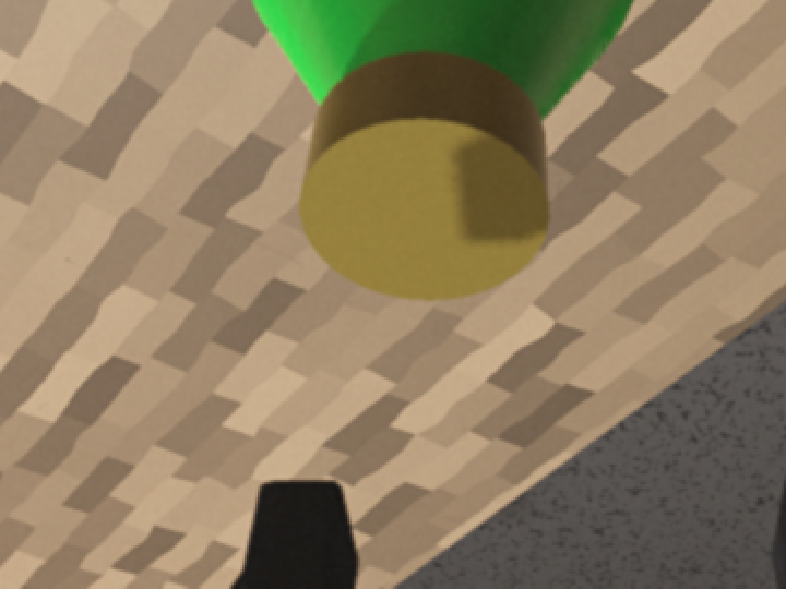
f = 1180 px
Identify whether the bottle at pixel <437, 18> is left or right of the gripper in the image. -> Left
Find the distance between pixel <311, 203> and the camera. -> 0.140 meters
In the photo, does pixel <439, 267> appear to the left of the hand? Return a boolean. -> True
how far is pixel <311, 203> off the gripper centerline, left or right? -> Left 0.030 meters
Is the bottle at pixel <437, 18> beyond where the jaws end up after a 0.028 meters advance along their pointing direction? Return a boolean. -> True
